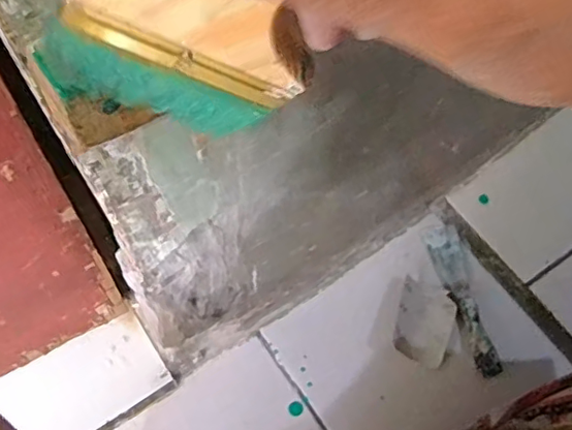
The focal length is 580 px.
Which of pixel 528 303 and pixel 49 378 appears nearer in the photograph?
pixel 49 378

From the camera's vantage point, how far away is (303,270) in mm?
672

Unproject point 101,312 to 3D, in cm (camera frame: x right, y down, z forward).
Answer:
(-18.9, 10.0, 59.2)

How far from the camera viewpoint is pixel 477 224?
0.798 metres

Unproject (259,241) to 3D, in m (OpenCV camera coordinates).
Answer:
(-0.024, 0.024, 0.529)

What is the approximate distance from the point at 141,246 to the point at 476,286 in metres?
0.502

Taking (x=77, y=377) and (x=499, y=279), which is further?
(x=499, y=279)

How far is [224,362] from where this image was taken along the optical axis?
2.266 ft

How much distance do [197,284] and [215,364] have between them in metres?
0.200

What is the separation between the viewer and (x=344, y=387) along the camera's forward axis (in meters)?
0.691

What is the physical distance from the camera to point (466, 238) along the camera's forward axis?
0.803 meters

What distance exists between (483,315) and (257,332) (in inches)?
11.33

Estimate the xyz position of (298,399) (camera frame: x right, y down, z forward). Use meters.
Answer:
(0.015, 0.218, 0.682)

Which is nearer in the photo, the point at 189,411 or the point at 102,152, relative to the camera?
the point at 102,152

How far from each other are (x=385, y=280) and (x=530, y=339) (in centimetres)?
19.5

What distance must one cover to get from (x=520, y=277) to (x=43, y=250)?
601 mm

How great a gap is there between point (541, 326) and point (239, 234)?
0.473 meters

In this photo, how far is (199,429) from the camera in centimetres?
64.8

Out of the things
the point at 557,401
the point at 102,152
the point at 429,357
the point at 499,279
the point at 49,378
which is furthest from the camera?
the point at 499,279

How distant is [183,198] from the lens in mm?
383

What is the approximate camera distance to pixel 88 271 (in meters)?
0.519

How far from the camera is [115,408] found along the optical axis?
2.150ft

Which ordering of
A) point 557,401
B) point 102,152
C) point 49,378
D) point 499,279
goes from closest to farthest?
point 102,152 → point 557,401 → point 49,378 → point 499,279
